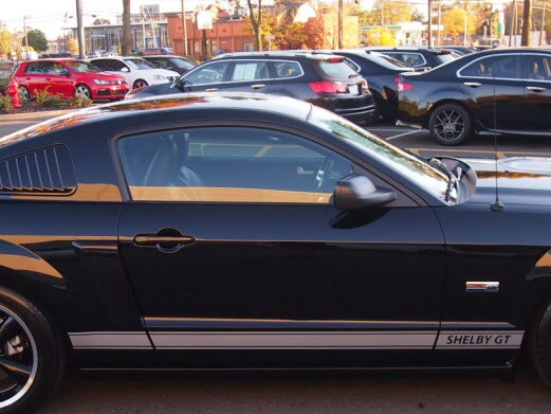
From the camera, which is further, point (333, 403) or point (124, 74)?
point (124, 74)

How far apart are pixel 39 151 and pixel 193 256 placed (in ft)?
3.05

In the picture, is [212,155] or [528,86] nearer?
[212,155]

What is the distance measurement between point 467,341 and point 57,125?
2246mm

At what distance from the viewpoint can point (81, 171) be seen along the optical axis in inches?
158

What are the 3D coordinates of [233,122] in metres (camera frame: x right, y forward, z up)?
(-0.20, 4.08, 0.40)

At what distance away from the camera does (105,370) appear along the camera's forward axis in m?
4.01

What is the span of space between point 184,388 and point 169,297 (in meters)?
0.73

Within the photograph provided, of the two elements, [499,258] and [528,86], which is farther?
[528,86]

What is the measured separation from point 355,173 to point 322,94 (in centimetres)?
1030

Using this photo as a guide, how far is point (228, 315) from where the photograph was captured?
3.90 metres

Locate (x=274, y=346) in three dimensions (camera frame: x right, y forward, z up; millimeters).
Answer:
(-5, 3906, -641)

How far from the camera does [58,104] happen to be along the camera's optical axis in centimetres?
2617

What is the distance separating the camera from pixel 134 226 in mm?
3887

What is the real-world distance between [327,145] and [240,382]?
1281 mm

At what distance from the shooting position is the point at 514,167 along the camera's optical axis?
4.88 meters

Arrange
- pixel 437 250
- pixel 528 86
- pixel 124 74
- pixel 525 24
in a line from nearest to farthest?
1. pixel 437 250
2. pixel 528 86
3. pixel 124 74
4. pixel 525 24

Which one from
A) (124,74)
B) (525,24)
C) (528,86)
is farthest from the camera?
(525,24)

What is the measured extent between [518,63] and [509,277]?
9886 mm

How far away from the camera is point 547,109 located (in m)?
12.8

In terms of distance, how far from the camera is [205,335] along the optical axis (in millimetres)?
3915

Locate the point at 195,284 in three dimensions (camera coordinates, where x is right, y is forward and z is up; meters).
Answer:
(-0.37, 3.88, -0.35)

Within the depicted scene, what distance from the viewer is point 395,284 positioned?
3.84 metres
